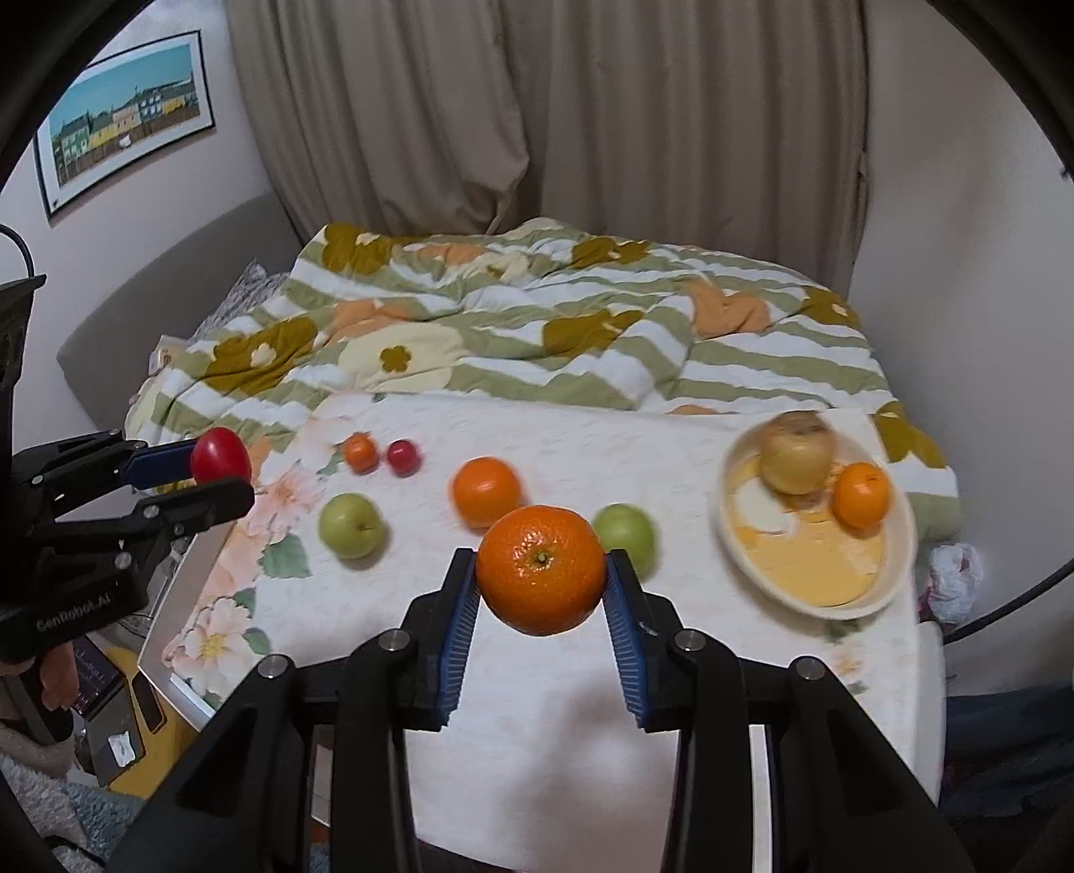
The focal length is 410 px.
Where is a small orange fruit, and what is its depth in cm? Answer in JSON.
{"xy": [542, 556], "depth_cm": 10.2}
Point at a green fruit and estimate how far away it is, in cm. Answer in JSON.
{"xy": [621, 526], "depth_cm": 27.0}
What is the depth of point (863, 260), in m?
0.87
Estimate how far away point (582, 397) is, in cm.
60.4
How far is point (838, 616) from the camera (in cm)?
21.2
